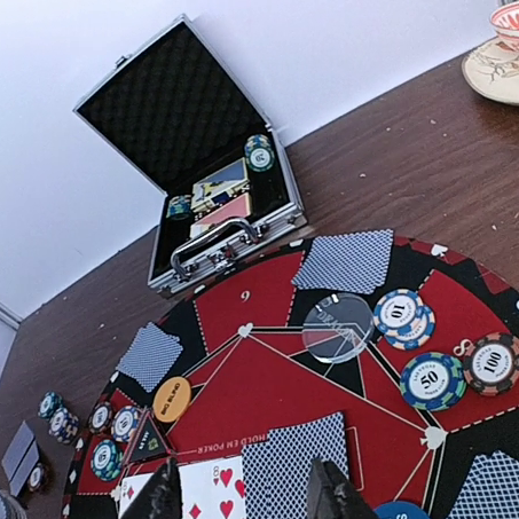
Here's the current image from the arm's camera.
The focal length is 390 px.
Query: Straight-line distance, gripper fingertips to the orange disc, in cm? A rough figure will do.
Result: That's about 28 cm.
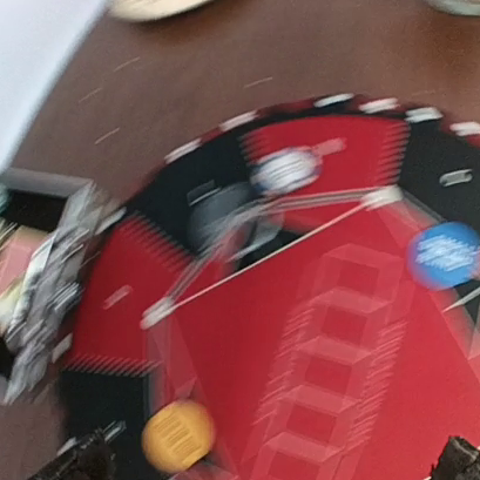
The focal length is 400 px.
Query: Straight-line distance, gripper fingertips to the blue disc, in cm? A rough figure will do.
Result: That's about 23 cm.
